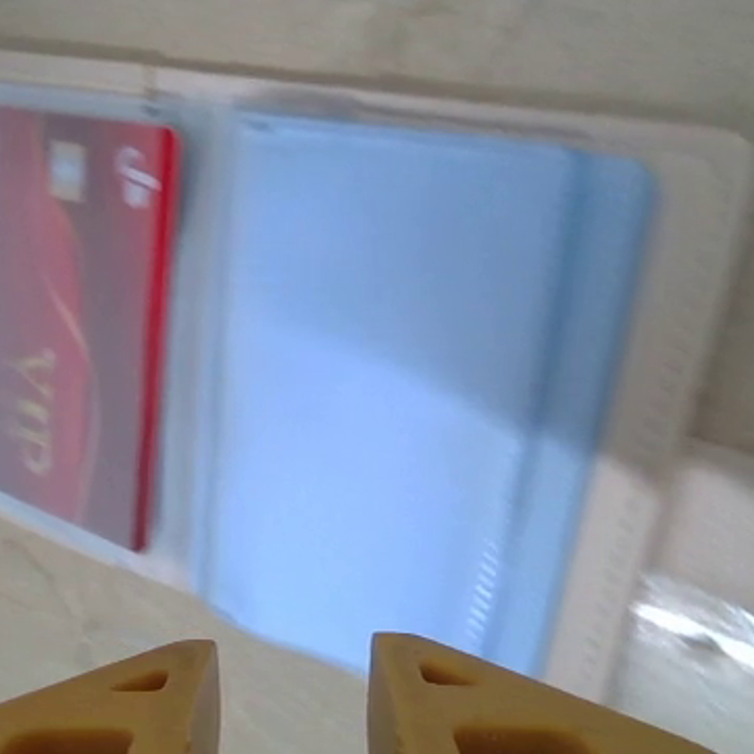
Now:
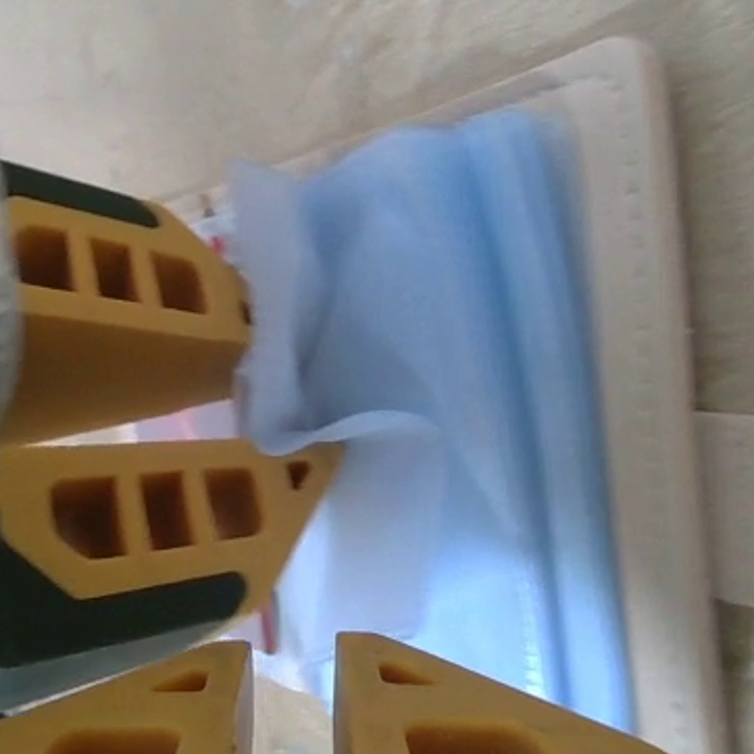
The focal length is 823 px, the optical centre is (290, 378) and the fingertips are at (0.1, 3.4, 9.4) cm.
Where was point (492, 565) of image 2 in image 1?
[460, 531]
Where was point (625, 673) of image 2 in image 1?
[558, 621]
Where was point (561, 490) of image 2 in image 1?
[551, 477]
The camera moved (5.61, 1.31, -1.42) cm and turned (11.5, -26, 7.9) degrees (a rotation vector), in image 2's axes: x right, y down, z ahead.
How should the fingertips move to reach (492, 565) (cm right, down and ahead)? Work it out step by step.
Same point in image 1: (460, 531)
Lens distortion: small
Corrected for the turn = (460, 531) rotated by (-11.5, 26, -7.9) degrees = (999, 713)
Shift in x = 999 − 492 = 507 px
Pixels from centre = 999 − 290 = 709 px
Depth = (focal length × move right − pixels from centre × move ahead) ÷ shift = (823 × 5.61 − 709 × (-1.42)) ÷ 507 = (4617.03 − (-1006.78)) ÷ 507 = 5623.81 ÷ 507 = 11.1 cm
Right of the camera = (x − centre x) × depth ÷ focal length = (492 − 290) × 11.1 ÷ 823 = 2.7 cm
Down from the camera = (y − centre y) × depth ÷ focal length = (565 − 378) × 11.1 ÷ 823 = 2.5 cm
From the fingertips = (right, down, depth) − fingertips = (2.7, 2.5, 11.1) − (0.1, 3.4, 9.4) = (2.6, -0.9, 1.7) cm
Between the fingers? no
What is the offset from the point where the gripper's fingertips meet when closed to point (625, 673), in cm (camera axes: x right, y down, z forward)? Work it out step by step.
Same point in image 1: (558, 621)
Lens distortion: small
Corrected for the turn = (558, 621) rotated by (-11.5, 26, -7.9) degrees = (1218, 853)
Shift in x = 1218 − 625 = 593 px
Pixels from centre = 1218 − 290 = 928 px
Depth = (focal length × move right − pixels from centre × move ahead) ÷ shift = (823 × 5.61 − 928 × (-1.42)) ÷ 593 = (4617.03 − (-1317.76)) ÷ 593 = 5934.79 ÷ 593 = 10.0 cm
Right of the camera = (x − centre x) × depth ÷ focal length = (625 − 290) × 10.0 ÷ 823 = 4.1 cm
Down from the camera = (y − centre y) × depth ÷ focal length = (673 − 378) × 10.0 ÷ 823 = 3.6 cm
From the fingertips = (right, down, depth) − fingertips = (4.1, 3.6, 10.0) − (0.1, 3.4, 9.4) = (4.0, 0.2, 0.6) cm
Between the fingers? maybe
